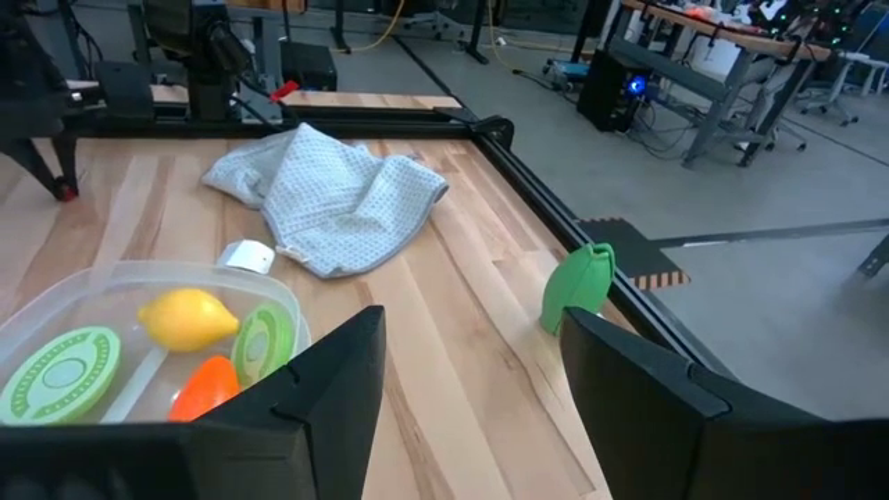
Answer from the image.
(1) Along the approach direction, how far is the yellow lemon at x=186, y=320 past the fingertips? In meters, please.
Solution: Estimated 0.168 m.
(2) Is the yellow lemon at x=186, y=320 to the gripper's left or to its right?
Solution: Looks like left.
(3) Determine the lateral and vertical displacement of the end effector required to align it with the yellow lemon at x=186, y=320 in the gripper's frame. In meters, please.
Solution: It's 0.181 m left and 0.094 m down in the gripper's frame.
